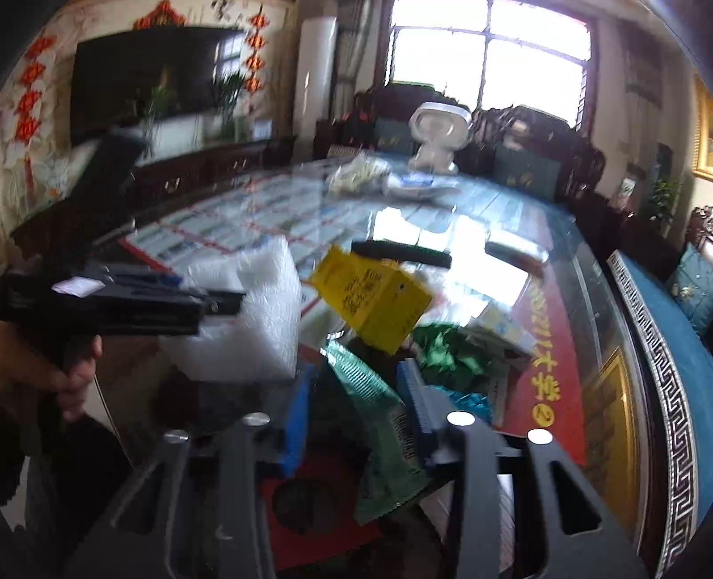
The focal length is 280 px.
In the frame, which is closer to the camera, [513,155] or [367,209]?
[367,209]

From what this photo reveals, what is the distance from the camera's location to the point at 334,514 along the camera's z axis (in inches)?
4.61

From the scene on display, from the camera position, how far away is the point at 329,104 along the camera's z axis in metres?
2.203

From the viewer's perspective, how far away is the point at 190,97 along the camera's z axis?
1.424 meters

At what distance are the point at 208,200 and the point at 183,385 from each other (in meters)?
0.486

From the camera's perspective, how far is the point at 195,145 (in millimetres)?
1699

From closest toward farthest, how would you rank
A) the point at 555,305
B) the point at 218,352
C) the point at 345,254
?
the point at 218,352, the point at 345,254, the point at 555,305

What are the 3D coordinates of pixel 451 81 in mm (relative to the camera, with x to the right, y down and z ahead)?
(819, -1803, 1762)

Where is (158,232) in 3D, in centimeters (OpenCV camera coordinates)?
(-35.3, -10.5, 38.8)

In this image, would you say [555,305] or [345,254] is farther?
[555,305]

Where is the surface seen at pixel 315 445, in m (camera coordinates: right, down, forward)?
(-0.026, 0.100, 0.155)

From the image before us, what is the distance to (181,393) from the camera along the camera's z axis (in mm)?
168

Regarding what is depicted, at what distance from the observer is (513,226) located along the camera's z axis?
586mm

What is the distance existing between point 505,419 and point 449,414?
0.148m

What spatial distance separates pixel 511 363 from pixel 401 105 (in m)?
2.382

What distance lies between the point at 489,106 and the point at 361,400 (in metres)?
2.498

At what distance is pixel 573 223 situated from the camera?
32.30 inches

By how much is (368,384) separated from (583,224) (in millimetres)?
1748

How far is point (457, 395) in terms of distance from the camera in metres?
0.152

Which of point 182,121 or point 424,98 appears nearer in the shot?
point 182,121

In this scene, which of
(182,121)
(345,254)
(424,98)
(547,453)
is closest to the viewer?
(547,453)

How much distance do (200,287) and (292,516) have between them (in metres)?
0.162

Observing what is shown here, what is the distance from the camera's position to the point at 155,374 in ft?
0.580
